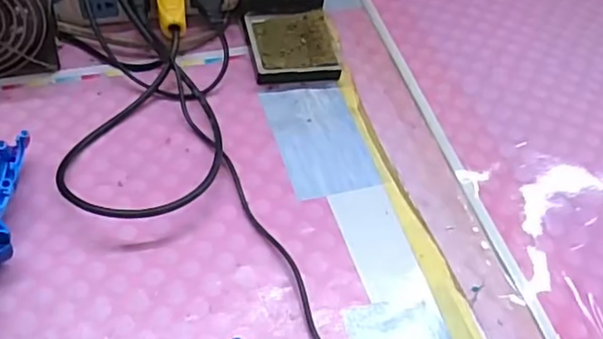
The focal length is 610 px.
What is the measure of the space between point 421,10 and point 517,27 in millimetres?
82

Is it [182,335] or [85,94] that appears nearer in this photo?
[182,335]

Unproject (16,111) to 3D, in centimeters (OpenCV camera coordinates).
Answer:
(-21.4, -4.3, 44.0)

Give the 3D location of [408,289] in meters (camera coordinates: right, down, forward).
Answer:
(0.066, 0.075, 0.389)

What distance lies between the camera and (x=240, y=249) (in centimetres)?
39.2

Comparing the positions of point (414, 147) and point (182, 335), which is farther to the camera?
point (414, 147)

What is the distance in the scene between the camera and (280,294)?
1.231 ft

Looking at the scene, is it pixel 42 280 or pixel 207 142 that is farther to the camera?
pixel 207 142

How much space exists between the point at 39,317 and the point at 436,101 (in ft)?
1.092

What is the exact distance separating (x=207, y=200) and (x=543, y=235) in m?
0.227

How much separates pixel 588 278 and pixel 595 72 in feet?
0.645

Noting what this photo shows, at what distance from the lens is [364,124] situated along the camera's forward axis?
46.9 cm

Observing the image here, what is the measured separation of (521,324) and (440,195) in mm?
99

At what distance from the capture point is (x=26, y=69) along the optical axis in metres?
0.456

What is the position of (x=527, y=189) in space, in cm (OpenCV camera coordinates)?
(15.9, 1.4, 44.7)

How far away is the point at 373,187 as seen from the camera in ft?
1.425

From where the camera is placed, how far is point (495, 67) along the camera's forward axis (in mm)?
510

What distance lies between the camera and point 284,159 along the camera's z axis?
0.440 meters

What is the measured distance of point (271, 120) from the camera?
1.509ft

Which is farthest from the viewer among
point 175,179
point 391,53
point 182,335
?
point 391,53

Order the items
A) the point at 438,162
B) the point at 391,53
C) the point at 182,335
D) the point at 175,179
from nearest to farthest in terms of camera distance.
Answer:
1. the point at 182,335
2. the point at 175,179
3. the point at 438,162
4. the point at 391,53

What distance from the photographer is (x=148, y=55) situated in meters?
0.491

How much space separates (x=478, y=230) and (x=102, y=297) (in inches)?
9.91
